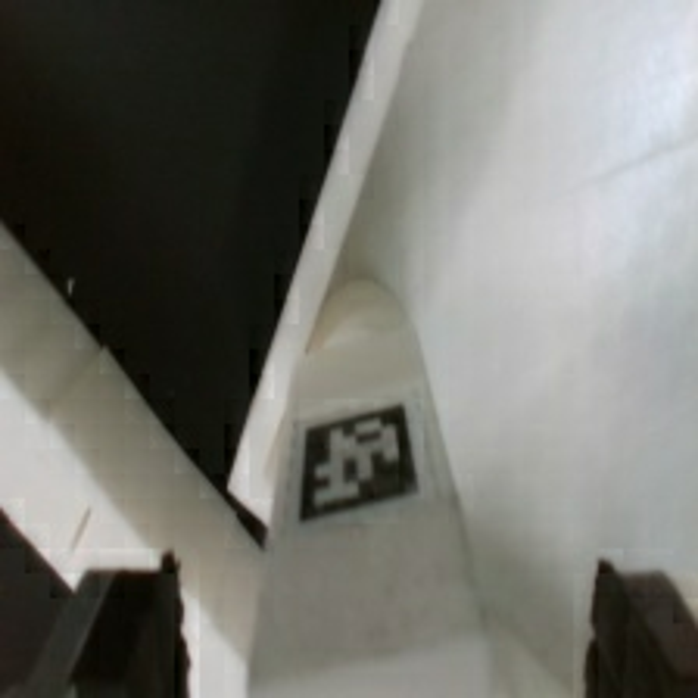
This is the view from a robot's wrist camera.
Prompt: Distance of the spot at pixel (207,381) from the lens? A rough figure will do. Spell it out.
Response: fifteen centimetres

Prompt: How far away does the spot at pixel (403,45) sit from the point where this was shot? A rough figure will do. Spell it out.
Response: ten centimetres

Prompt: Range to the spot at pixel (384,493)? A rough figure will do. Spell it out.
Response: eight centimetres

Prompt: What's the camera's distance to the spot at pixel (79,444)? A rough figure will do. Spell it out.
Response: twelve centimetres

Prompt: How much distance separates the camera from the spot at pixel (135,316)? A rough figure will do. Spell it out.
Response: fourteen centimetres

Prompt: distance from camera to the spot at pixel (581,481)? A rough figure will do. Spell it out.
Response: fifteen centimetres

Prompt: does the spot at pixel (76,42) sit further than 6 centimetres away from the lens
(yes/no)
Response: yes

